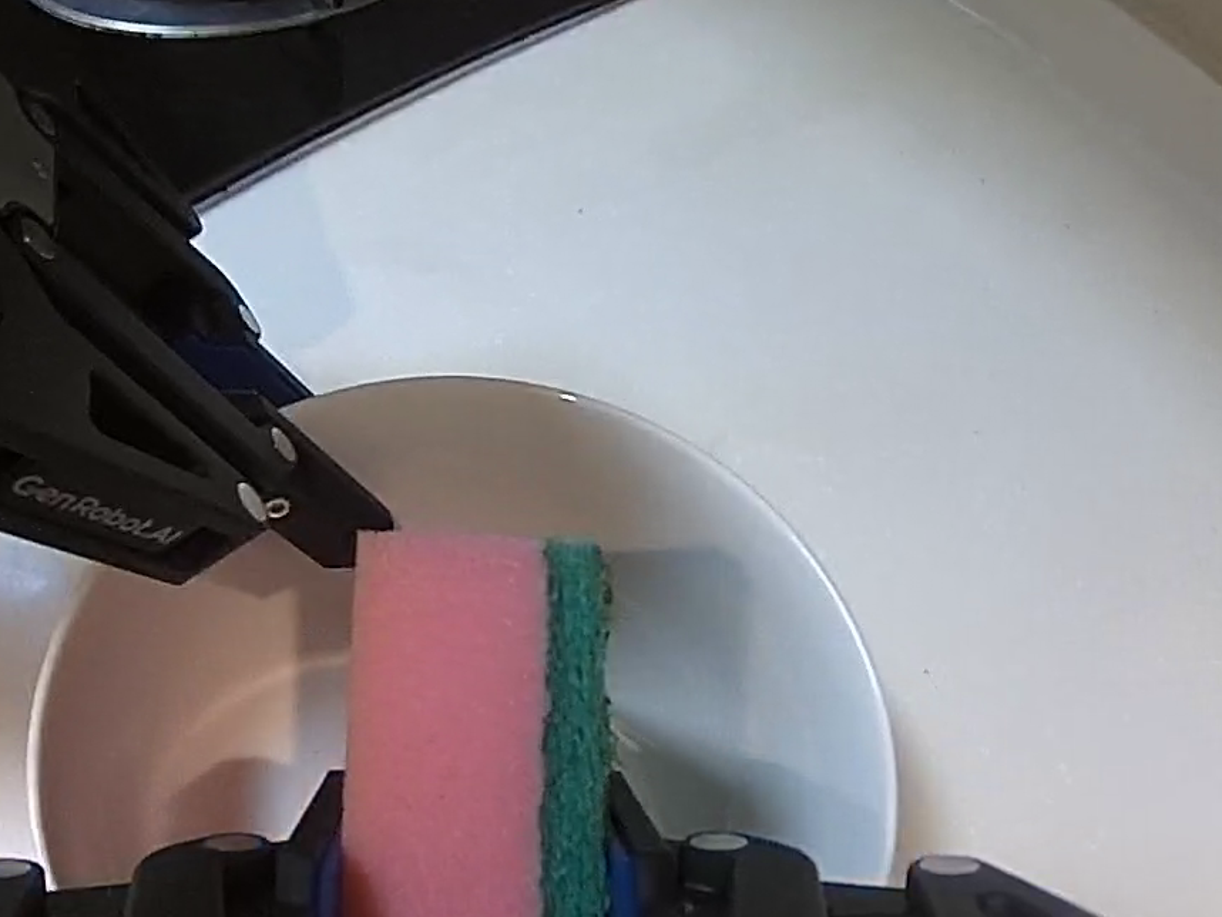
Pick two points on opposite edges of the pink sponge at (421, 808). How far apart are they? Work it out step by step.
Real span ≈ 2.2 cm
Edge pixels: (345, 807), (540, 811)
Span in pixels = √((540 - 345)² + (811 - 807)²) = 195 px
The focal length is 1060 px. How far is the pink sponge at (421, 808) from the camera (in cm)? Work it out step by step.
Distance from the camera = focal length · real span / span in pixels = 1060 · 2.2 / 195 = 12.0 cm
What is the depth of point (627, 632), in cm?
24.4
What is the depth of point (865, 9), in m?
0.447
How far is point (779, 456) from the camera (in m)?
0.307
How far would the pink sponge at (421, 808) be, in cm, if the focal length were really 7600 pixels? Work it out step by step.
Distance from the camera = focal length · real span / span in pixels = 7600 · 2.2 / 195 = 85.7 cm
